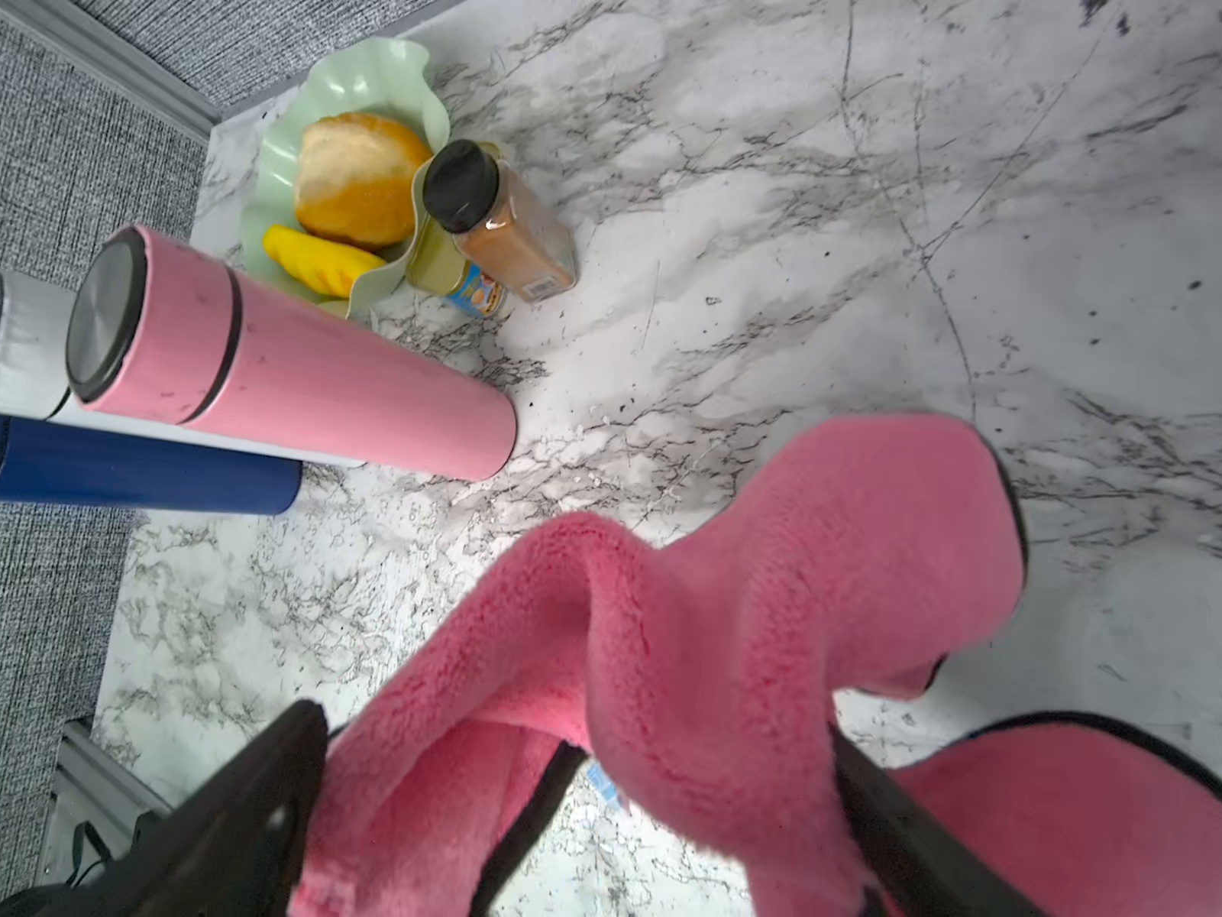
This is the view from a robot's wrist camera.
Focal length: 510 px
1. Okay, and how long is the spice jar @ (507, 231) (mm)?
About 107 mm.
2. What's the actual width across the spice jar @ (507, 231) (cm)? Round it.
About 5 cm.
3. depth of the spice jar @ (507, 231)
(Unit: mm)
About 284 mm.
